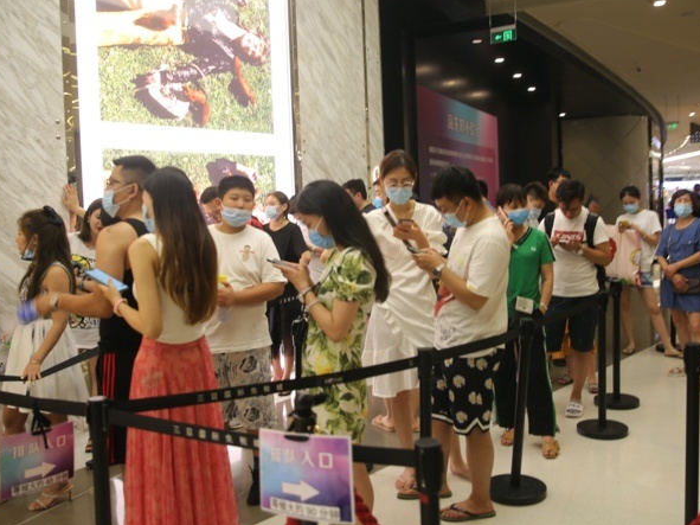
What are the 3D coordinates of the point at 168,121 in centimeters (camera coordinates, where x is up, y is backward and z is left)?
(110, -534, 141)

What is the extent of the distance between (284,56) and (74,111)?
2371 mm

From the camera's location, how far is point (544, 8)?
10111 mm

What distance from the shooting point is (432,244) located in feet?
12.5

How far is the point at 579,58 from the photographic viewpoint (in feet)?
43.2

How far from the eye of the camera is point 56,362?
3.65 m

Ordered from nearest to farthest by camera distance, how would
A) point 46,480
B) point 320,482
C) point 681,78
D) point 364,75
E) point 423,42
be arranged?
point 320,482, point 46,480, point 364,75, point 423,42, point 681,78

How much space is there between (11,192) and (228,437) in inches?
128

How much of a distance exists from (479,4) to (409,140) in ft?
8.22

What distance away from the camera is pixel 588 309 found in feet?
14.5

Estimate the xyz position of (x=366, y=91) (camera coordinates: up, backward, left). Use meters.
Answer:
(1.87, -7.50, -0.18)

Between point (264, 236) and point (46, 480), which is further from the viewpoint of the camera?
point (264, 236)

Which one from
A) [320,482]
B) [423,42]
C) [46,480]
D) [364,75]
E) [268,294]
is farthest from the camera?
[423,42]

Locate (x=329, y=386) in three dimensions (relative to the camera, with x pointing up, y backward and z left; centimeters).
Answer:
(-46, -257, 7)

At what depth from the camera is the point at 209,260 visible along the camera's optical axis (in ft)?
8.03

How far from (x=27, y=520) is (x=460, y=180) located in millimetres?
2656

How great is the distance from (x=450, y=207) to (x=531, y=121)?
1230 centimetres

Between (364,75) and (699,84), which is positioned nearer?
(364,75)

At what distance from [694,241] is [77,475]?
4.75 m

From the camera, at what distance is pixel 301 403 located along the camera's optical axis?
5.56ft

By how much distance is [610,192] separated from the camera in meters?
18.9

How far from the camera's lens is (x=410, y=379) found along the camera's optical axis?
3.44 meters

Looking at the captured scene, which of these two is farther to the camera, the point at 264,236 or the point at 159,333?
the point at 264,236
